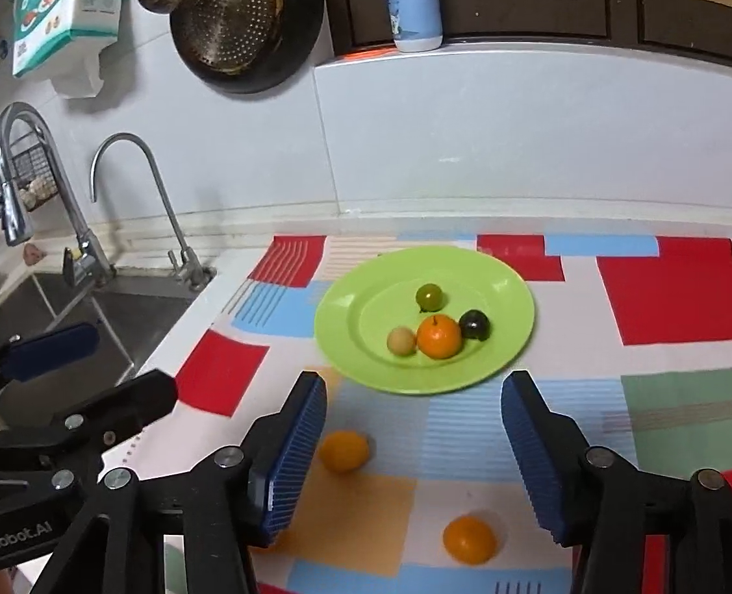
1. Is the spot at pixel 381,337 farther from the camera than the spot at pixel 284,461, or is it the other way around? Answer in a sentence.
Of the spot at pixel 381,337 and the spot at pixel 284,461, the one farther from the camera is the spot at pixel 381,337.
2. Where along the depth axis is the spot at pixel 689,524, counting from the camera? Answer in a sentence.
The distance between the lens and the spot at pixel 689,524 is 49 millimeters.
3. From where this photo was taken, how far away is the spot at pixel 715,335? Answer in a sentence.
In camera coordinates, the spot at pixel 715,335 has a depth of 291 millimeters.
